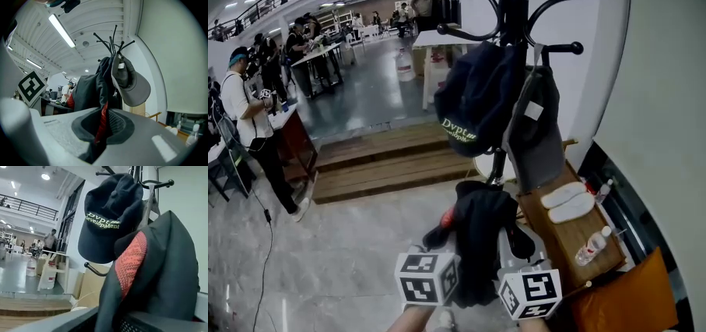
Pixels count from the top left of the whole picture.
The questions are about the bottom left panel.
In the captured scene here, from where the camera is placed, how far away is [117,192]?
0.764ft

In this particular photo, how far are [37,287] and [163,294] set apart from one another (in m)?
2.276

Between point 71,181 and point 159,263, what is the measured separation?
5753 millimetres

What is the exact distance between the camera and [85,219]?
9.63 inches

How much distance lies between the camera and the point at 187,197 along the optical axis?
84.4 cm

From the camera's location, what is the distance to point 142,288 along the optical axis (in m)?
0.087

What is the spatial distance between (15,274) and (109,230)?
296.3 centimetres

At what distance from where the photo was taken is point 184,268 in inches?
3.58

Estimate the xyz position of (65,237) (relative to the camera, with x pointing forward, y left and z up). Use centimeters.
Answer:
(419.5, 163.1, 50.3)

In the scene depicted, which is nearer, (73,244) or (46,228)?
(73,244)

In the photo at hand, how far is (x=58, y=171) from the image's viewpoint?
4.048m

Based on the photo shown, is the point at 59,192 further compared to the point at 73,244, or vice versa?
the point at 59,192

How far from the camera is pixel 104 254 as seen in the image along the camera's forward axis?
252mm

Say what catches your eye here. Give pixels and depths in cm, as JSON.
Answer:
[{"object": "black garment", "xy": [166, 269], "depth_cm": 9.2}]

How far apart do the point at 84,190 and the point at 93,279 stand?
2.526 metres

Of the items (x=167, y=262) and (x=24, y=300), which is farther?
(x=24, y=300)

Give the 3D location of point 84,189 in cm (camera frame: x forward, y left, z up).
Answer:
(268.8, 55.4, 173.8)

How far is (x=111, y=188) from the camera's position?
9.73 inches
